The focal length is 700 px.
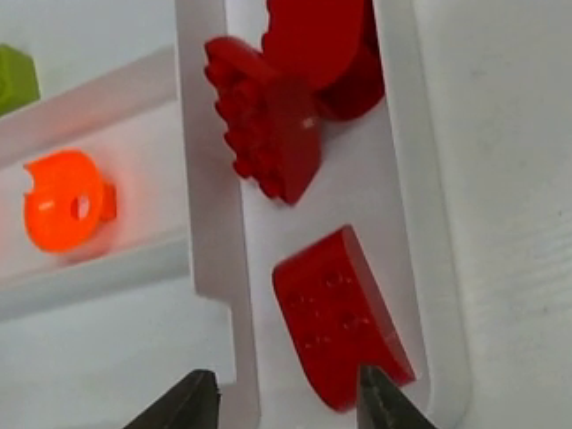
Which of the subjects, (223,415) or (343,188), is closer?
(223,415)

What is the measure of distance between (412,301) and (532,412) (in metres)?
0.06

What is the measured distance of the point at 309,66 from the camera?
0.25 m

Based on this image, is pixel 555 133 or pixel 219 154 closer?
pixel 555 133

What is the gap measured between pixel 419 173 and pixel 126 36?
18.1 centimetres

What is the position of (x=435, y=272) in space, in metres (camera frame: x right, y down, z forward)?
(0.048, 0.019, 0.221)

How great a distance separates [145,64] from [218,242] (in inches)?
3.31

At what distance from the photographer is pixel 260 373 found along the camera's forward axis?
0.27 metres

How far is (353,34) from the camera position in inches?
9.75

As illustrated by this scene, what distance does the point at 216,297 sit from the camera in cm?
25.9

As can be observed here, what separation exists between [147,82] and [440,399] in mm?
186

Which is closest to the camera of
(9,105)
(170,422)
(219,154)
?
(170,422)

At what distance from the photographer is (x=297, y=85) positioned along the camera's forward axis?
0.794 feet

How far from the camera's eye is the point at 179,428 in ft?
0.35

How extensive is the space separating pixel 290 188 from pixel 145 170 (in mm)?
83

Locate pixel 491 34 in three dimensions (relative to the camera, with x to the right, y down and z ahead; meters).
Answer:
(0.075, -0.065, 0.259)

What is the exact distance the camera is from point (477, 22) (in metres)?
0.26

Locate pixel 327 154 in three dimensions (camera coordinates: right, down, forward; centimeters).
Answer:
(1.7, -2.3, 27.8)

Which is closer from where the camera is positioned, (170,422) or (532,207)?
(170,422)

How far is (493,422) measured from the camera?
0.23m

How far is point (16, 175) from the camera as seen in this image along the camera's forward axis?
0.36m

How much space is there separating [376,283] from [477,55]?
0.09 meters

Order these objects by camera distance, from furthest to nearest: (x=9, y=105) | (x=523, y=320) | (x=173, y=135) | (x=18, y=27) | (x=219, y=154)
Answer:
1. (x=18, y=27)
2. (x=9, y=105)
3. (x=173, y=135)
4. (x=219, y=154)
5. (x=523, y=320)
